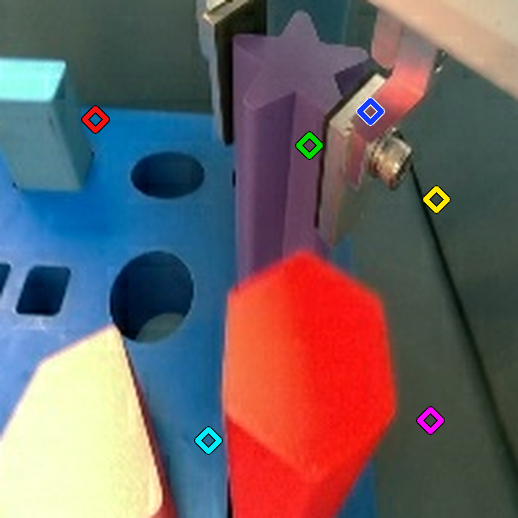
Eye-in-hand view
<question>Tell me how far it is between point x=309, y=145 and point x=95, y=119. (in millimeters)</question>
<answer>200 millimeters.</answer>
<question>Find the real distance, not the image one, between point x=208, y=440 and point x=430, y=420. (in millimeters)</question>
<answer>136 millimeters.</answer>
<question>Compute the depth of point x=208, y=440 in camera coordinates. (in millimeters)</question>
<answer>176 millimeters.</answer>
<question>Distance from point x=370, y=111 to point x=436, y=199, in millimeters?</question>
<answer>224 millimeters.</answer>
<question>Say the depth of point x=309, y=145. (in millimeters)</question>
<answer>120 millimeters.</answer>
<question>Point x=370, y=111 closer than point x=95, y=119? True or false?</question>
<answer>True.</answer>
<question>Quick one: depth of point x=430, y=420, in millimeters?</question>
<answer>236 millimeters.</answer>
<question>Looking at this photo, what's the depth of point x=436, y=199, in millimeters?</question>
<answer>301 millimeters.</answer>
